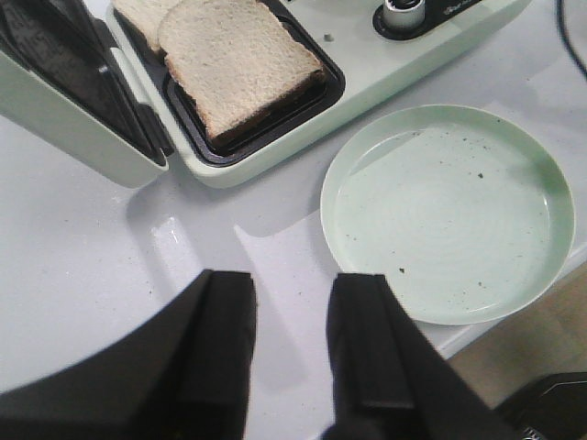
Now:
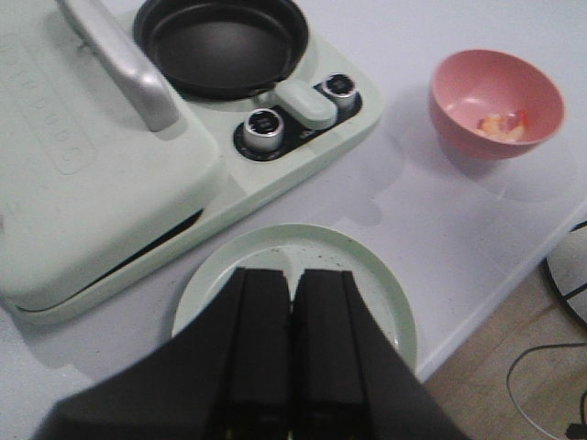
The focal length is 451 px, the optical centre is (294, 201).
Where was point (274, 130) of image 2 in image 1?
[415, 5]
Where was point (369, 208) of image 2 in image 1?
[524, 89]
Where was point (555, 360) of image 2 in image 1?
out of view
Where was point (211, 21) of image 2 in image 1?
out of view
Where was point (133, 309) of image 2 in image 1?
[284, 185]
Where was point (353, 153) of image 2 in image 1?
[508, 32]
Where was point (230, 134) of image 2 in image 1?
[370, 15]
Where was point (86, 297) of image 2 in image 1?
[245, 166]
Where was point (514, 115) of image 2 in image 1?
out of view
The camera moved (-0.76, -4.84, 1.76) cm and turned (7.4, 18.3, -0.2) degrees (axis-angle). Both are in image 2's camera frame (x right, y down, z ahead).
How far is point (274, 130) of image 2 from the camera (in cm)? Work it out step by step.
Same point in image 1: (415, 5)
Lens distortion: small
Corrected for the turn = (415, 5) rotated by (-7.4, -18.3, 0.2) degrees = (266, 76)
Parallax in y = 76 - 130 = -54 px
Pixels from centre = 76 - 201 = -125 px
Depth = (focal length × move down - pixels from centre × move ahead) / parallax = (451 × (-4.84) - (-125) × 1.76) / (-54) = (-2182.84 - (-220)) / (-54) = -1962.84 / (-54) = 36.3 cm
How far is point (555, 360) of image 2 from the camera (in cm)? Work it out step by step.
Same point in image 1: out of view, so can't triangulate
Depth by eye ≈ 121.3 cm
